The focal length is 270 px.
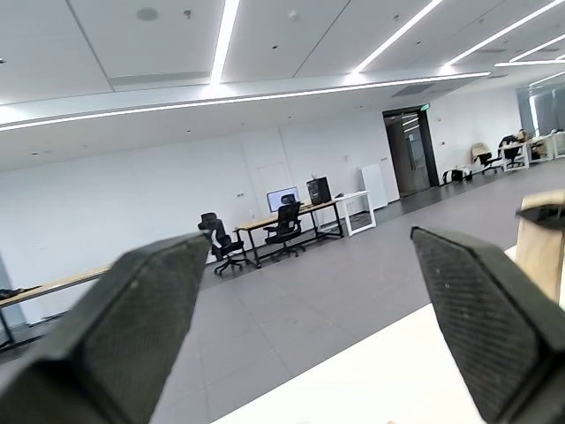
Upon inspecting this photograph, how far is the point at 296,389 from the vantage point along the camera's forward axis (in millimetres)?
480

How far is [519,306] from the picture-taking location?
0.168 ft

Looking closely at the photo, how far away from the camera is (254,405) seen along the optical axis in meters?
0.462

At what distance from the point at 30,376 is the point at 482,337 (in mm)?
88

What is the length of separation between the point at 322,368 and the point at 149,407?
51.5 cm

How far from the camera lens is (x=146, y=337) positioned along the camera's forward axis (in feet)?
0.206

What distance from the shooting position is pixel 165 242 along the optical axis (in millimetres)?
75

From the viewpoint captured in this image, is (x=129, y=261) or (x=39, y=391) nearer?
(x=39, y=391)

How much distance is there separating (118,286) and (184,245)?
0.023 m

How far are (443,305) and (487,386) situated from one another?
22 millimetres

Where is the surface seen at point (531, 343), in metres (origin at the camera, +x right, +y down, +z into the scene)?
(0.042, 0.022, 0.048)

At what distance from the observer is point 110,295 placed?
56mm

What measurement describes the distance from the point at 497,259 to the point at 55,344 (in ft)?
0.299

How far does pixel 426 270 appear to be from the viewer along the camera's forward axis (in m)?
0.087

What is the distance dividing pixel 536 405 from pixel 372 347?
552mm

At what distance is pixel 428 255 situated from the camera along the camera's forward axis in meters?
0.085

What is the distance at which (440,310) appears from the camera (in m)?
0.081

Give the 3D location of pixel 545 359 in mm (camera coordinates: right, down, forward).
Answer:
(43, 24, 46)

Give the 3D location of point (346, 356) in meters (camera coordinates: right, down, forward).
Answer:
(0.096, 0.263, 0.535)
